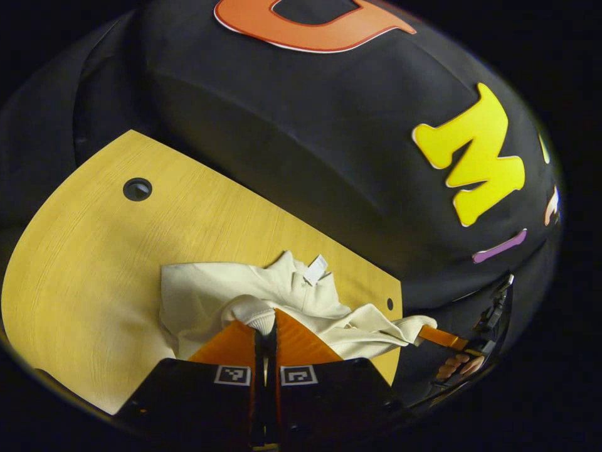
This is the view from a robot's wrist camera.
| camera range gap pixel (436, 182) over pixel (216, 344) | 0.25 metres |
| distance from camera to pixel (162, 366) | 0.05 metres |
| estimated 3D distance, pixel (162, 366) to pixel (411, 307) | 1.04 metres |
| pixel (403, 122) camera distance | 0.26 metres |
| distance from camera to pixel (419, 120) | 0.25 metres |
